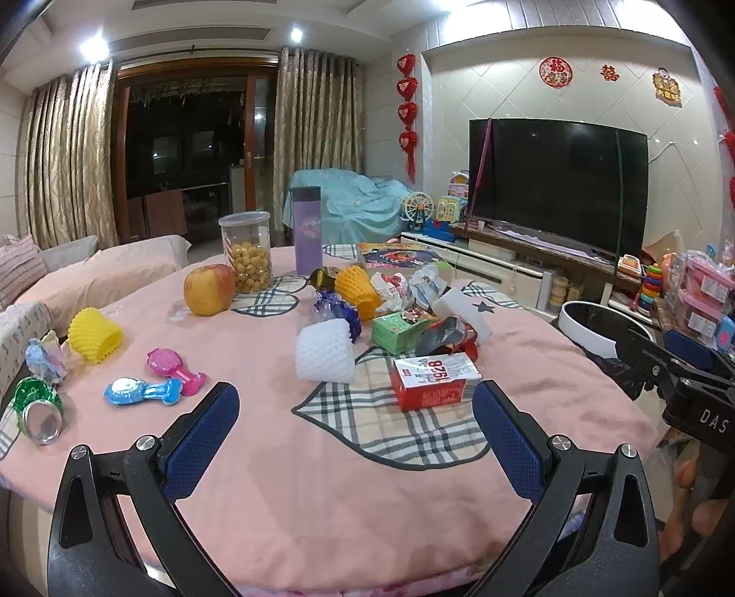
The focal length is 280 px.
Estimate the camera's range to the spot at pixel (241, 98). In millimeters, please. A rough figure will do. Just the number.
2429
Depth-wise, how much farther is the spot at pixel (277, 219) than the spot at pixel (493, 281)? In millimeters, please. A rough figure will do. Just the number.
1053
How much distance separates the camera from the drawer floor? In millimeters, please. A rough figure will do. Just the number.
drawer floor not visible
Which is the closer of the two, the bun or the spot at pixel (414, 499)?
not in frame
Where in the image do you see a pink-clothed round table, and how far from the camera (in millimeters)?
(322, 459), 202 millimetres
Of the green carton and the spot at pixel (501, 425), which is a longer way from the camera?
green carton
